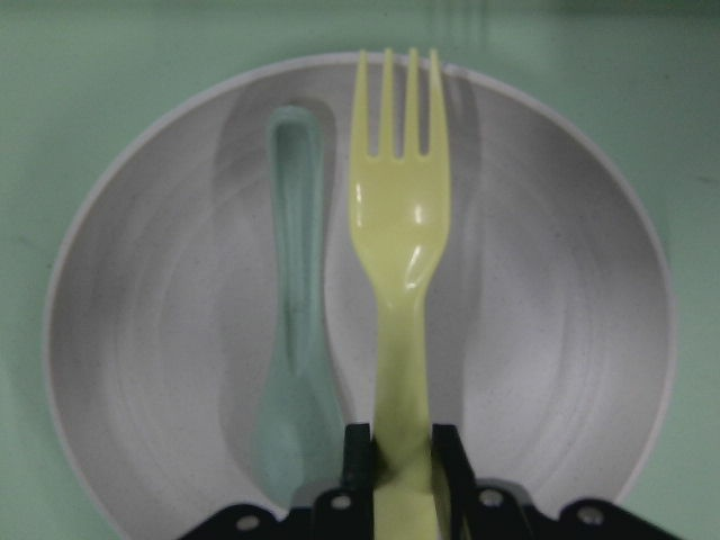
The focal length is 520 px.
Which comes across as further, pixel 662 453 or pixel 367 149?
pixel 662 453

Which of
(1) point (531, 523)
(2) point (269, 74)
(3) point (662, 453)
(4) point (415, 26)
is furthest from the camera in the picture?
(3) point (662, 453)

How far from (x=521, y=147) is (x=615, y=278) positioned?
5.7 centimetres

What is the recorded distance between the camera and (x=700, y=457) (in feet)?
0.68

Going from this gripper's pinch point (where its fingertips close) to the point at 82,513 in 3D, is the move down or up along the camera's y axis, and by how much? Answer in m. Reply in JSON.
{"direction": "down", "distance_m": 0.037}

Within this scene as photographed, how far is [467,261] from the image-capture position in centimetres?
17.9

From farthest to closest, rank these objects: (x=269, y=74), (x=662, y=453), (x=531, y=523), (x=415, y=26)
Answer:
1. (x=662, y=453)
2. (x=415, y=26)
3. (x=269, y=74)
4. (x=531, y=523)

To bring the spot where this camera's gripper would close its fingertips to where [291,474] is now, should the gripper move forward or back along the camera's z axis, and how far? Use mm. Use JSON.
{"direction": "forward", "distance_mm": 27}

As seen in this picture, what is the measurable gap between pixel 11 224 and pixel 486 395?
6.83 inches

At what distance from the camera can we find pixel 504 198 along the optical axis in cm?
17.1

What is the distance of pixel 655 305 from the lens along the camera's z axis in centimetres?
18.2

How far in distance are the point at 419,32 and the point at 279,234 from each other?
0.08m

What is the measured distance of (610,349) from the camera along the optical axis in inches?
7.19

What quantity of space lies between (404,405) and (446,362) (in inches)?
1.46

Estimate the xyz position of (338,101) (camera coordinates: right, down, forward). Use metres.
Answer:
(-0.009, -0.049, 0.155)

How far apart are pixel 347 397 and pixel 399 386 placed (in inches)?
1.43

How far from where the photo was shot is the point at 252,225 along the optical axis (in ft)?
0.56

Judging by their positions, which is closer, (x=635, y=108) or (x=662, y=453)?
(x=635, y=108)

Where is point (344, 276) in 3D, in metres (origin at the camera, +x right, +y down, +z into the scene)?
(-0.008, 0.003, 0.178)

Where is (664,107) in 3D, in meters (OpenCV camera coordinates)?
(0.098, -0.053, 0.171)

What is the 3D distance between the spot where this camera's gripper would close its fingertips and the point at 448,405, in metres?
0.04

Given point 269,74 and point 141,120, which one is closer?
point 269,74

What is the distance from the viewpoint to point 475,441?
198 millimetres

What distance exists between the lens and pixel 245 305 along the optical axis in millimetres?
179

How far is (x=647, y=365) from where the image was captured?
0.18 metres

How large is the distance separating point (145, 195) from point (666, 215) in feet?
0.57

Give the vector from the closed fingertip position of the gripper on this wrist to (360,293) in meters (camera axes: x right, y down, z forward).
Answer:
(-0.013, -0.051, 0.020)
